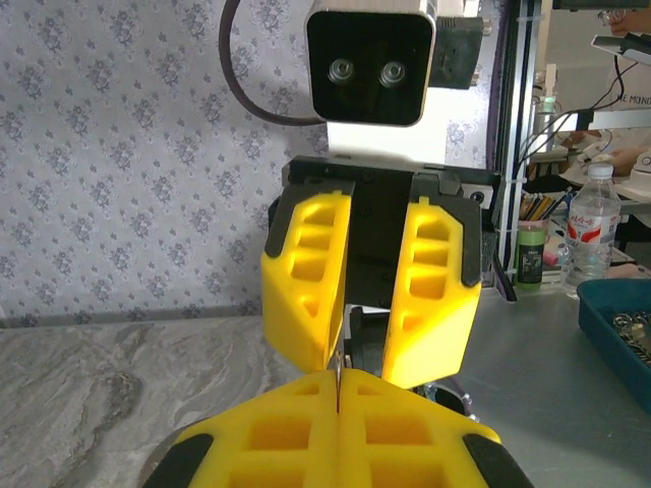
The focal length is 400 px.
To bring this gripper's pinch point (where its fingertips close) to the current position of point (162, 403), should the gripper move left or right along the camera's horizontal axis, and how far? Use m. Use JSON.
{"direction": "left", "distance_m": 0.229}

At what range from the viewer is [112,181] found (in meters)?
0.709

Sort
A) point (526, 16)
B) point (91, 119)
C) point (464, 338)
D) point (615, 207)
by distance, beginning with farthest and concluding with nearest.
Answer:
point (91, 119)
point (615, 207)
point (526, 16)
point (464, 338)

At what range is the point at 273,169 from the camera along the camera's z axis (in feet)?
2.286

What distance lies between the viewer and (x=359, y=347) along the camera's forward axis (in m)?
0.401

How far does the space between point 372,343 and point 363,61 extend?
0.309 m

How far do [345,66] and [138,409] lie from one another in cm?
54.5

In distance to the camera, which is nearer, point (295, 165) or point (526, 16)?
point (295, 165)

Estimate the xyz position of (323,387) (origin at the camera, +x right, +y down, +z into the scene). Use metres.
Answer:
(-0.001, 0.029, 0.081)

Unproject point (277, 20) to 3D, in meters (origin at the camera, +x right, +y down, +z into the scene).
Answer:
(-0.081, -0.342, 0.605)

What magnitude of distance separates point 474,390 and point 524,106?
1.410 ft

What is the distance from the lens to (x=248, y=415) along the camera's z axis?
0.231 ft

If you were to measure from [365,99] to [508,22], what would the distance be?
56.6cm

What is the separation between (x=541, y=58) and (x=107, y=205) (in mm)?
780

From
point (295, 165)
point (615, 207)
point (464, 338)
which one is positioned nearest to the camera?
point (464, 338)

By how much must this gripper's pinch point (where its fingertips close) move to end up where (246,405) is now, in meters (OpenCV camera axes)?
(-0.017, -0.005, -0.019)

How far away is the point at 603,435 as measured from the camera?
0.435m

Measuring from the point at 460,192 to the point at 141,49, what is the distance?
65.5 centimetres

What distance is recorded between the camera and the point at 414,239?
0.132 m

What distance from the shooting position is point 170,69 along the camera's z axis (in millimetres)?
637

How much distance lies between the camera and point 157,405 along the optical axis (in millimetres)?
533

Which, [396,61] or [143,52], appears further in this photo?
[143,52]

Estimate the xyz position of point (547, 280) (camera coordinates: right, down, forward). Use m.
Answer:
(0.405, 0.066, 0.738)

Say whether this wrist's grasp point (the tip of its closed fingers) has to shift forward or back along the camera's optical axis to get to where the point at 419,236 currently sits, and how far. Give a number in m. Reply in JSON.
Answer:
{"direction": "forward", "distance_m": 0.047}

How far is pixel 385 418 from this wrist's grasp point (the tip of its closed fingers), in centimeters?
2.4

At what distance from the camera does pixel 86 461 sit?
45.9 centimetres

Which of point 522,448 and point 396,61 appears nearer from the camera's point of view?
point 396,61
